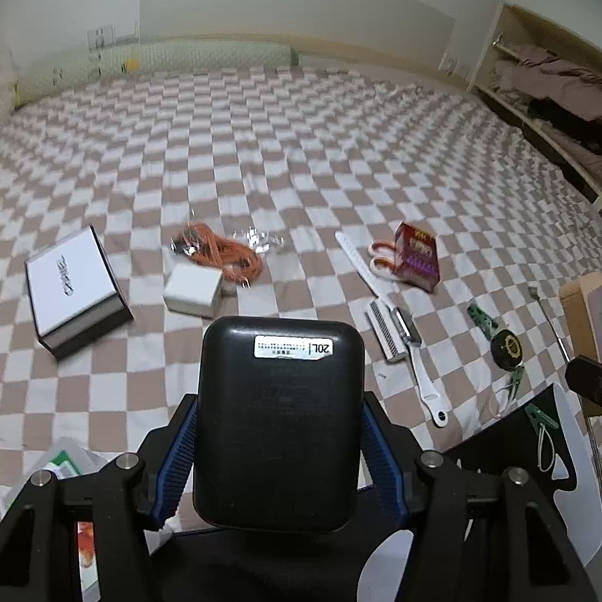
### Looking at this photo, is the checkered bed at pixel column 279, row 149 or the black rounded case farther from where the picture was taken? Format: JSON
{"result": "checkered bed"}

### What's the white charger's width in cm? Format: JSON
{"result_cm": 5.7}

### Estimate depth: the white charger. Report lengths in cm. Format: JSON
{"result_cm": 28.9}

